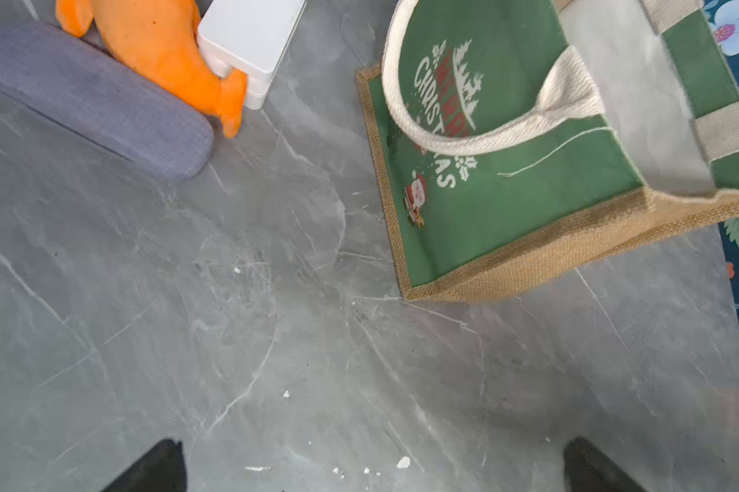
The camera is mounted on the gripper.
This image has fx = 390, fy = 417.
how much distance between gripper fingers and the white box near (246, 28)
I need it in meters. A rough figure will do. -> 0.35 meters
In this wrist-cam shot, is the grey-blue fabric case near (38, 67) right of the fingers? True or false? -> false
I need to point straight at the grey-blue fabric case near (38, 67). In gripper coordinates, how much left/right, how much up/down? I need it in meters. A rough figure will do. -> 0.24 meters left, then 0.07 meters up
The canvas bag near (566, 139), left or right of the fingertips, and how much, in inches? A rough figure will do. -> 4 inches right
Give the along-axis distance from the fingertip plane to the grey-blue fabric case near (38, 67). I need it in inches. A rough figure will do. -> 9 inches
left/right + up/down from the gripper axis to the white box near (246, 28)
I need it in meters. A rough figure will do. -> 0.12 meters left, then 0.09 meters up
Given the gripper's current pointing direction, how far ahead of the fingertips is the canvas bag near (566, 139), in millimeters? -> 158 millimeters
